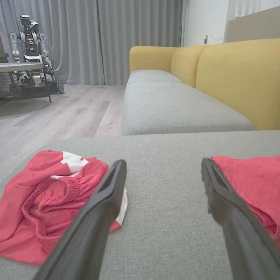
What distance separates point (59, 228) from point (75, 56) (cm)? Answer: Approximately 402.6cm
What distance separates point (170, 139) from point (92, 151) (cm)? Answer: Approximately 20.6cm
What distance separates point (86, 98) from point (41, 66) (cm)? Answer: Approximately 68.1cm
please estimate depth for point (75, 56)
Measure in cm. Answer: Approximately 375.2cm
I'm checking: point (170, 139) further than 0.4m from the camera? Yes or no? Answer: Yes
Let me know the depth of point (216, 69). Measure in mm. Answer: Approximately 1259mm
